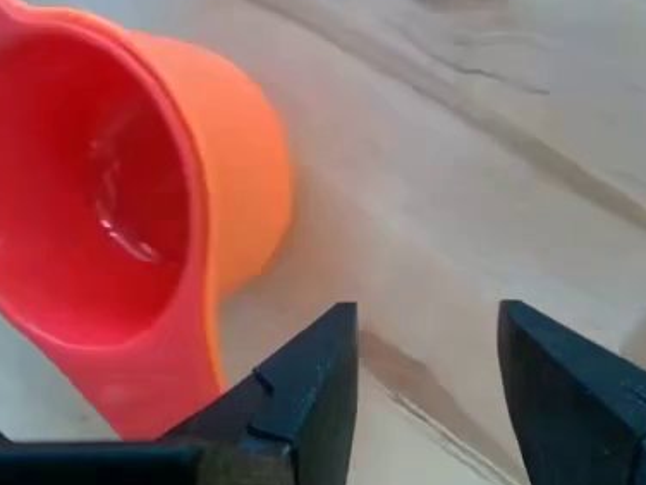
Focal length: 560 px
Q: I'd like the distance from the camera to the surface at [354, 387].
A: Roughly 93 mm.
Q: distance from camera to the surface at [433, 50]?
A: Looks like 150 mm.
Q: Measure the straight-line distance from the surface at [354, 387] to the surface at [102, 50].
A: Estimated: 91 mm.
Q: How much distance separates the camera from the surface at [358, 300]?
A: Looks like 175 mm.
Q: How far is the surface at [102, 50] from me, looking through this camera?
A: Roughly 126 mm from the viewpoint.
Q: Range to the surface at [519, 24]?
A: About 139 mm.
Q: the surface at [538, 437] further from lens than the surface at [67, 2]
Yes or no?
A: no
Q: Measure the straight-line distance from the surface at [519, 24] to the surface at [538, 437].
A: About 105 mm.
